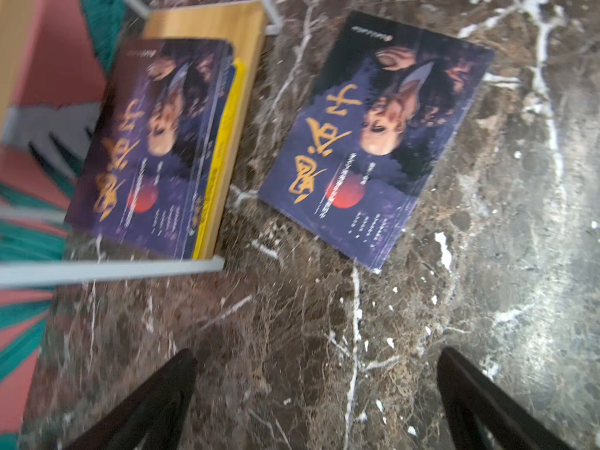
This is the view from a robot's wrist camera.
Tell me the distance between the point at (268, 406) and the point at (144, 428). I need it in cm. 24.4 cm.
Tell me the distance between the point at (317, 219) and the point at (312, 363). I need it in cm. 13.8 cm.
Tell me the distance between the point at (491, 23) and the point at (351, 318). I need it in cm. 29.3 cm.
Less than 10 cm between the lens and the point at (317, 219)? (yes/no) No.
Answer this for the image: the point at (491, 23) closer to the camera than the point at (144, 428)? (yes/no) No.
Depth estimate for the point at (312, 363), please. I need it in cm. 26.3 cm.
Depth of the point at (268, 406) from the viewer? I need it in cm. 27.9 cm.
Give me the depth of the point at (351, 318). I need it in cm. 25.0 cm.
